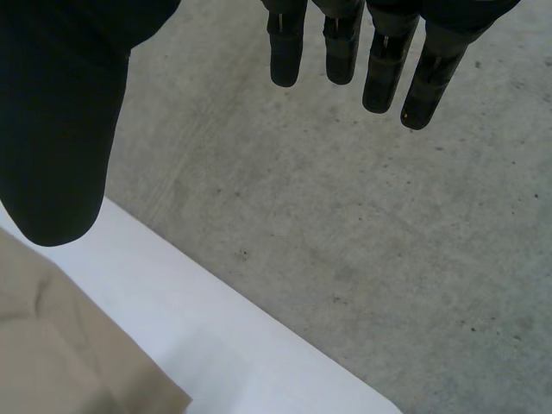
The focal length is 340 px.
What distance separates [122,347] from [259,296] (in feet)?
1.076

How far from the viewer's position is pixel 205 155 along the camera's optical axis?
0.680m

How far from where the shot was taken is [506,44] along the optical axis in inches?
22.00

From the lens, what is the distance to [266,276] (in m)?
0.682

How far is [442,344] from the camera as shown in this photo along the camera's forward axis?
2.083ft

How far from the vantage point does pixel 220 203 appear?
0.685m

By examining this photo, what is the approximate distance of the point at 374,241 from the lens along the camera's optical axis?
0.637 metres

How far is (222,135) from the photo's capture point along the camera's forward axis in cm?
67.0

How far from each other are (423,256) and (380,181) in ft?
0.522

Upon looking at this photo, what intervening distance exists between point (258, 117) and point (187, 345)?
419 millimetres

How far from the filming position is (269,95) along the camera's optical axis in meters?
0.645

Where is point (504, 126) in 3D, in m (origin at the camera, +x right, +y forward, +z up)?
(0.394, 0.574, 0.133)

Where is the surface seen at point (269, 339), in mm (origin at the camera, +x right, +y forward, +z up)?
(-6, 631, -252)

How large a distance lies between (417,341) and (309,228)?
29.8 cm

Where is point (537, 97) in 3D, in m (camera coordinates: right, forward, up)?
(0.440, 0.559, 0.177)

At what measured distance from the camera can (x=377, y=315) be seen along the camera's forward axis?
651mm

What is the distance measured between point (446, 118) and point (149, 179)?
581mm

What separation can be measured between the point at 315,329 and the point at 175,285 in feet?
0.939
